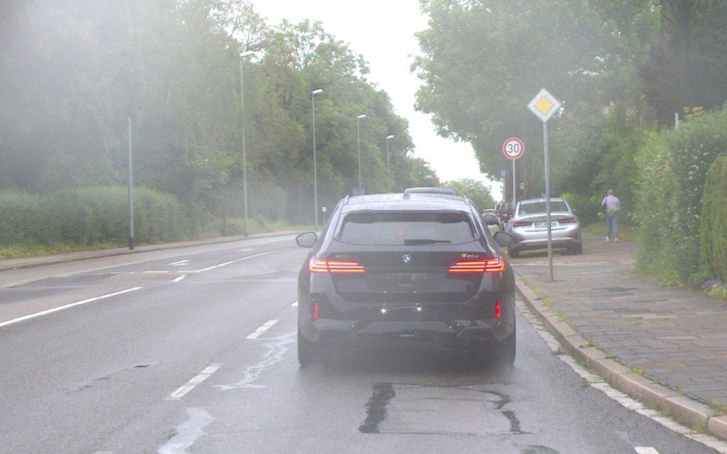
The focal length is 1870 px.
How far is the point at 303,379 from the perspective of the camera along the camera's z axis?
49.8 feet

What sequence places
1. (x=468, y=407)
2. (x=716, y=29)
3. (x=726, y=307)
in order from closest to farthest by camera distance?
(x=468, y=407)
(x=726, y=307)
(x=716, y=29)

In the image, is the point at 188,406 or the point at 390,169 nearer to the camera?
the point at 188,406

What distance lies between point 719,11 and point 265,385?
4174cm

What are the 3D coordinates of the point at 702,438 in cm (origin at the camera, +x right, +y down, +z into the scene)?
(213, 132, 1171)

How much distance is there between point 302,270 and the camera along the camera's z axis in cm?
1512

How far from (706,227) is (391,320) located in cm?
1247

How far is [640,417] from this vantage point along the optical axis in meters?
12.8

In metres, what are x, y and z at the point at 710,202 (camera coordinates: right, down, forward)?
(4.88, -0.33, 26.19)

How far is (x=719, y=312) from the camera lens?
21202mm

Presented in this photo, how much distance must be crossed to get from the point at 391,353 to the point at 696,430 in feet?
11.7

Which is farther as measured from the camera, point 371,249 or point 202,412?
point 371,249

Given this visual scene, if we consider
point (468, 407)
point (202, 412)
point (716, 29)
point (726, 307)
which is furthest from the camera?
point (716, 29)

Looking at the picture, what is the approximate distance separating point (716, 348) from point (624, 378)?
1.82 metres

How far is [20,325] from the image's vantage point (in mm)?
22621

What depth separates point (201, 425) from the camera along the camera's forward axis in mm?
12393

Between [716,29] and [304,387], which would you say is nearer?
[304,387]

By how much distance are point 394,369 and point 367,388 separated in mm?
267

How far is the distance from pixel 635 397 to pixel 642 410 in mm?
791

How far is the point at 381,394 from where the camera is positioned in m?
15.0

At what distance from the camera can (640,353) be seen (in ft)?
53.1

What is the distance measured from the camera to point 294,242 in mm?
15122

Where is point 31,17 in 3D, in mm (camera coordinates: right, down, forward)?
(-11414, -7159, 64739)
